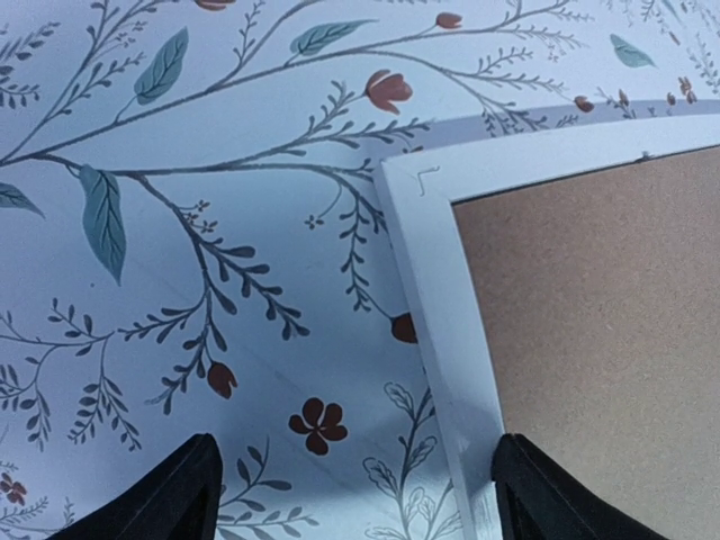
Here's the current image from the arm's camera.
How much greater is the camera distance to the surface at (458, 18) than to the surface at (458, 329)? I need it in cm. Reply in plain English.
By about 2.3 cm.

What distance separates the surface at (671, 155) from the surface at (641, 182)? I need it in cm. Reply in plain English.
Close to 3.0 cm.

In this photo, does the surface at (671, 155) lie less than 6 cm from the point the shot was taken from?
No.

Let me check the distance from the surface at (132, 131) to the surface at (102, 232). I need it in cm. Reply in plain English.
Close to 3.3 cm.

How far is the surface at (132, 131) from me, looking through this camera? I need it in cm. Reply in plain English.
About 10.3 cm.

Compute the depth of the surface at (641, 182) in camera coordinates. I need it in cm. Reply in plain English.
Its depth is about 11.2 cm.

